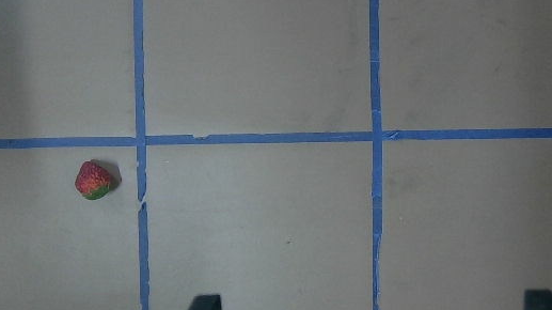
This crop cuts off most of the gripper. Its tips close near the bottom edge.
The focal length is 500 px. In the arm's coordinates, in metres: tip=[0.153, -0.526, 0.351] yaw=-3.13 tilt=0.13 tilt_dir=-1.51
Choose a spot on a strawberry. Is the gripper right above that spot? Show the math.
Strawberry: pixel (94, 180)
Where the gripper would land: (351, 192)
Error right in the picture ≈ -0.252 m
Error up in the picture ≈ 0.020 m
Picture right, in the arm's axes = (cos(yaw), sin(yaw)) = (cos(-3.13), sin(-3.13)) = (-1.000, -0.012)
Picture up, in the arm's axes = (-sin(yaw), cos(yaw)) = (0.012, -1.000)
Move = error right * picture right + error up * picture up = -0.252 * (-1.000, -0.012) + 0.020 * (0.012, -1.000) = (0.252, -0.017) m
Goal = tip + move = (0.153, -0.526) + (0.252, -0.017) = (0.405, -0.543) m
Length of the move = sqrt(0.252^2 + (-0.017)^2) = 0.253 m
Lined up (within 0.02 m)? 0.253 >= 0.02, so no
